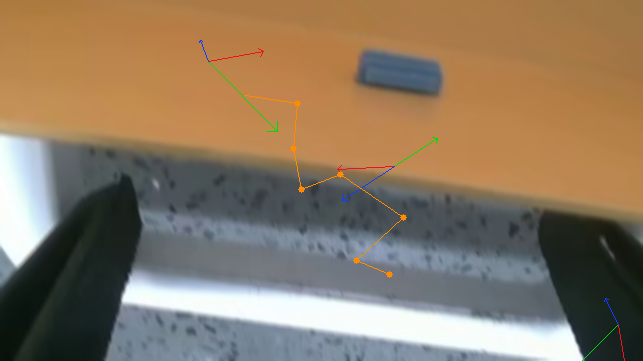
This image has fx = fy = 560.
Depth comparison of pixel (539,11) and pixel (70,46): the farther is pixel (539,11).
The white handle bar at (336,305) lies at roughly 122 millimetres from the camera.
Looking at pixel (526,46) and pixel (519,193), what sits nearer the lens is pixel (519,193).
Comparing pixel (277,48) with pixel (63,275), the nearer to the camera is pixel (63,275).
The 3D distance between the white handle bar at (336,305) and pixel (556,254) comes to 48 millimetres.
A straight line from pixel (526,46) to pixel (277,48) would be 60 millimetres long.
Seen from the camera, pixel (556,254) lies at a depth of 117 millimetres.
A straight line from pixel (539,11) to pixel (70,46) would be 98 millimetres long.
